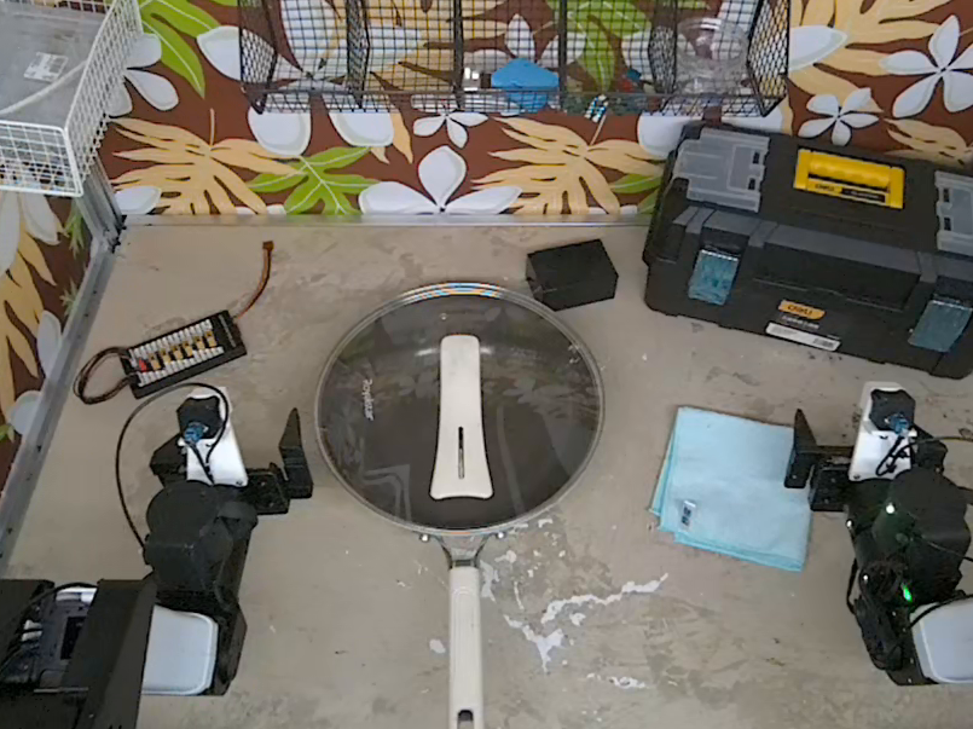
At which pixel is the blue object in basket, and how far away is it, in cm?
(527, 84), 96.4 cm
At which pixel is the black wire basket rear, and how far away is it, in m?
(462, 12), 0.986 m
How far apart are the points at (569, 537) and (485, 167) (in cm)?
52.4
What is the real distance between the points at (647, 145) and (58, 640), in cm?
90.1
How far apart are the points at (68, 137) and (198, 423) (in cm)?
27.8
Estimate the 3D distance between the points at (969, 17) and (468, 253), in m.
0.665
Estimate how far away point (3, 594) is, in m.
0.503
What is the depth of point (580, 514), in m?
0.953
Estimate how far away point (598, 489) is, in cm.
97.0
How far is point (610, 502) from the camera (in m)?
0.964
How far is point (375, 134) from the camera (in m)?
1.175
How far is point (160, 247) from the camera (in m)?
1.235
